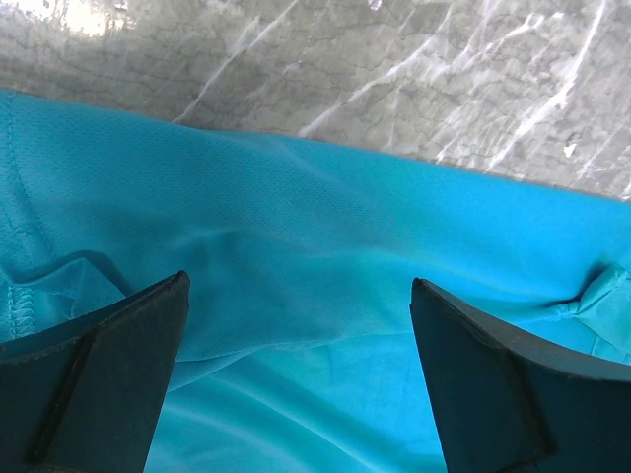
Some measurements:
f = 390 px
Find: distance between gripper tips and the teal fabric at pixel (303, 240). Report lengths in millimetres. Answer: Close to 47 mm.
